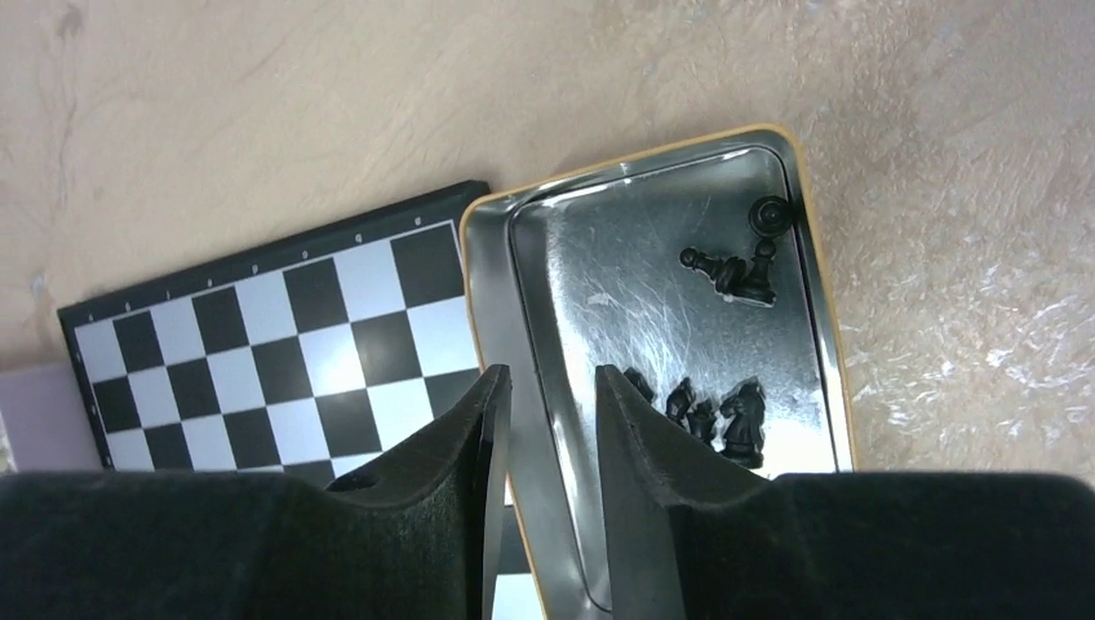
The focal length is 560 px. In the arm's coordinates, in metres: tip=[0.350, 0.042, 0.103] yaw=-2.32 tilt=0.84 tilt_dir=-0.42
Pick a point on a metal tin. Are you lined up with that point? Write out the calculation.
Metal tin: pixel (586, 300)
Going straight down, the gripper lands at: (629, 331)
Offset right in the image ≈ -0.018 m
Offset up in the image ≈ 0.013 m
Image right, in the arm's axes = (cos(yaw), sin(yaw)) = (cos(-2.32), sin(-2.32)) = (-0.681, -0.732)
Image up, in the arm's axes = (-sin(yaw), cos(yaw)) = (0.732, -0.681)
Move = offset right × image right + offset up × image up = -0.018 × (-0.681, -0.732) + 0.013 × (0.732, -0.681) = (0.022, 0.004) m
New position = tip + move = (0.350, 0.042) + (0.022, 0.004) = (0.372, 0.046) m
Length of the move = √(0.022² + 0.004²) = 0.022 m
Lined up (within 0.02 m)? 0.022 ≥ 0.02, so no
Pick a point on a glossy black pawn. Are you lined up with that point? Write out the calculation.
Glossy black pawn: pixel (723, 270)
Going straight down, the gripper lands at: (629, 331)
Offset right in the image ≈ 0.038 m
Offset up in the image ≈ 0.026 m
Image right, in the arm's axes = (cos(yaw), sin(yaw)) = (cos(-2.32), sin(-2.32)) = (-0.681, -0.732)
Image up, in the arm's axes = (-sin(yaw), cos(yaw)) = (0.732, -0.681)
Move = offset right × image right + offset up × image up = 0.038 × (-0.681, -0.732) + 0.026 × (0.732, -0.681) = (-0.007, -0.046) m
New position = tip + move = (0.350, 0.042) + (-0.007, -0.046) = (0.343, -0.004) m
Length of the move = √((-0.007)² + (-0.046)²) = 0.047 m
Lined up (within 0.02 m)? 0.047 ≥ 0.02, so no
